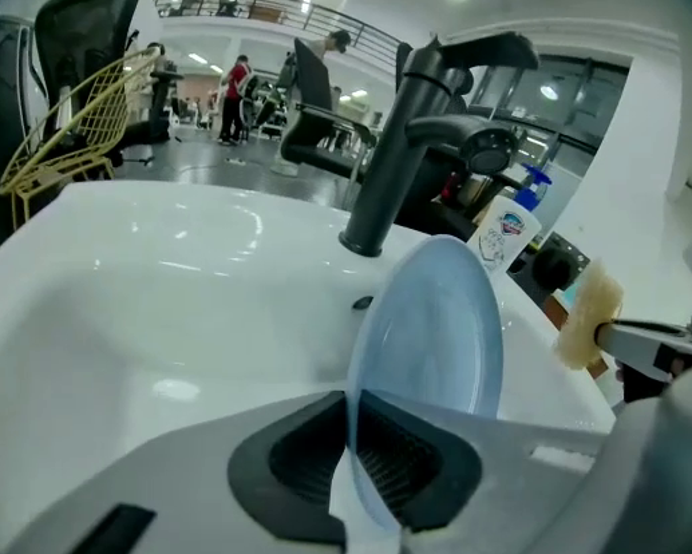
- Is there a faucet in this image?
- Yes.
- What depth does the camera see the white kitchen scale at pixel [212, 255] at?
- White kitchen scale not found.
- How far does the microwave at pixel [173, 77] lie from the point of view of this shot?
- No microwave in this image.
